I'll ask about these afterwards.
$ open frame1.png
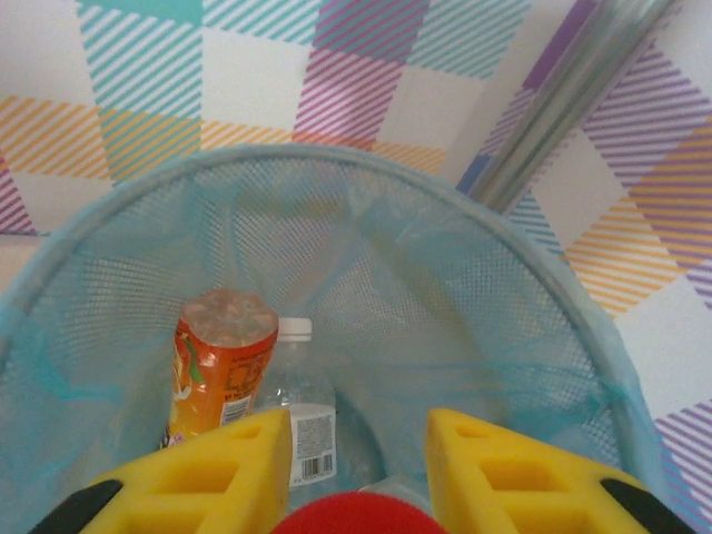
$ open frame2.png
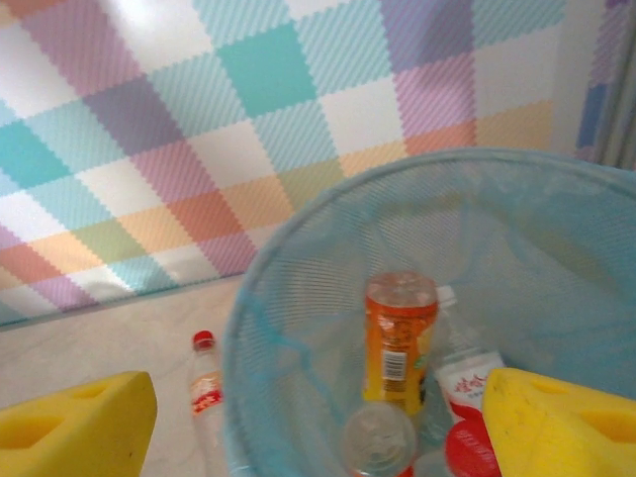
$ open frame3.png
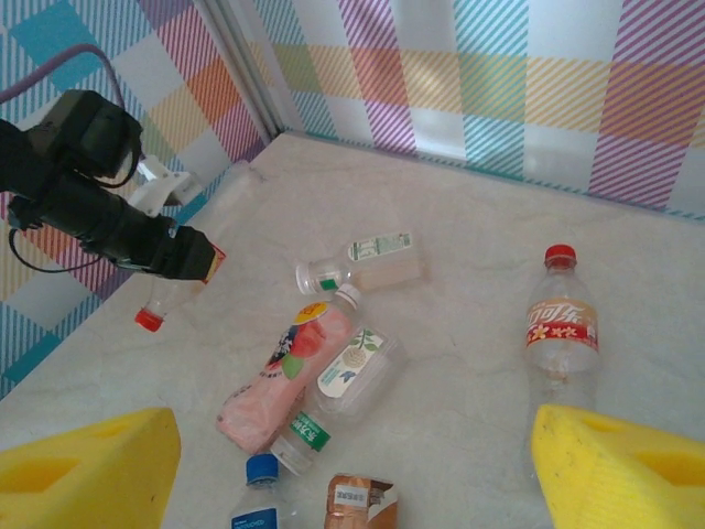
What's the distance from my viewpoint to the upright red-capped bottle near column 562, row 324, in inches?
15.3 in
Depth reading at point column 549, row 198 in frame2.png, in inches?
10.3 in
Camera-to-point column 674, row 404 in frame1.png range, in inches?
13.5 in
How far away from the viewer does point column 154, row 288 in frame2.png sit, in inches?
28.5 in
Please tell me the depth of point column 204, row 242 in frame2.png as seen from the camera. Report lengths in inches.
25.1 in
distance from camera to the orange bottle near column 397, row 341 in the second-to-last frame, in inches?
12.8 in
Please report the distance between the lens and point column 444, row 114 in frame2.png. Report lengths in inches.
19.0 in
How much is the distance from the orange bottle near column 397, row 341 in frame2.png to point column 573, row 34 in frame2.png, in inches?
14.7 in
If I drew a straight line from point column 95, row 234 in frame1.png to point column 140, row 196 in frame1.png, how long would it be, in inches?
1.1 in
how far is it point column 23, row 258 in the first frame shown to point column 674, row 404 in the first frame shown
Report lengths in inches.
24.5 in
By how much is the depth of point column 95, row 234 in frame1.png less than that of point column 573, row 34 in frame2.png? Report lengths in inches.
8.9 in
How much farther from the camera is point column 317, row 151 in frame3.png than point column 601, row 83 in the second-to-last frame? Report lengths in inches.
12.6 in
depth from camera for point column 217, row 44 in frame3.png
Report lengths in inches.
29.8 in
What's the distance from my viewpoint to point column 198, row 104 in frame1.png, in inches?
15.5 in
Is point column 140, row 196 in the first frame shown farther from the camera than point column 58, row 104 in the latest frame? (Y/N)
N
